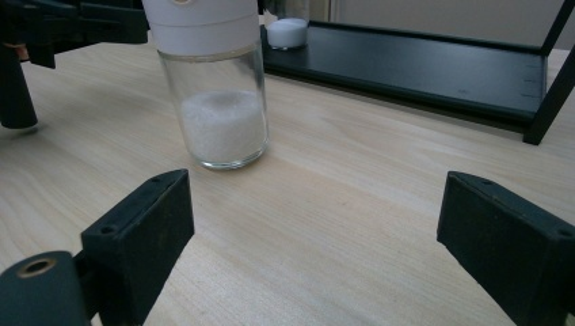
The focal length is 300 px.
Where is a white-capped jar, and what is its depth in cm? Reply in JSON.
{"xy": [219, 102], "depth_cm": 16.9}
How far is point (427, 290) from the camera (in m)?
0.135
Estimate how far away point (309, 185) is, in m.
0.193
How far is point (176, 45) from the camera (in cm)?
14.7
